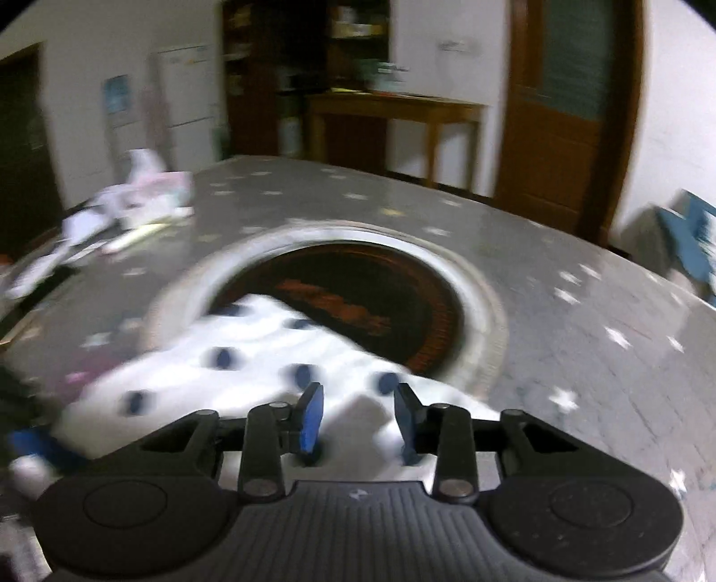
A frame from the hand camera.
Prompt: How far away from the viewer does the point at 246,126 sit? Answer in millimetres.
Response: 3209

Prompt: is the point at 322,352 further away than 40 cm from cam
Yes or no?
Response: no

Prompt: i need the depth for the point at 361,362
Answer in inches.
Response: 8.2

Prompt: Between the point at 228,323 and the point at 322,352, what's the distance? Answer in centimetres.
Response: 7.1

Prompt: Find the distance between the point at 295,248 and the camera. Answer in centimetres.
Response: 37.5

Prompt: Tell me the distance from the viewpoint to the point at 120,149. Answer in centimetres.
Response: 242.6

